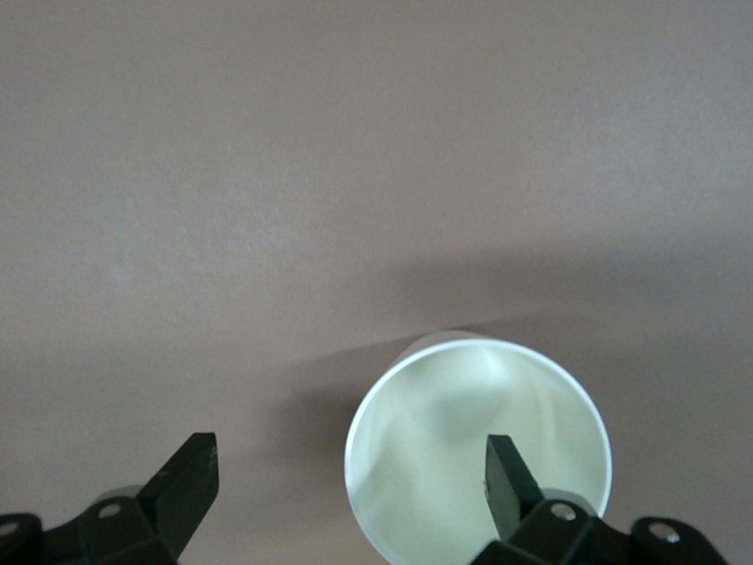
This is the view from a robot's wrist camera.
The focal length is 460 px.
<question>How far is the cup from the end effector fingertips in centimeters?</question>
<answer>7.0</answer>
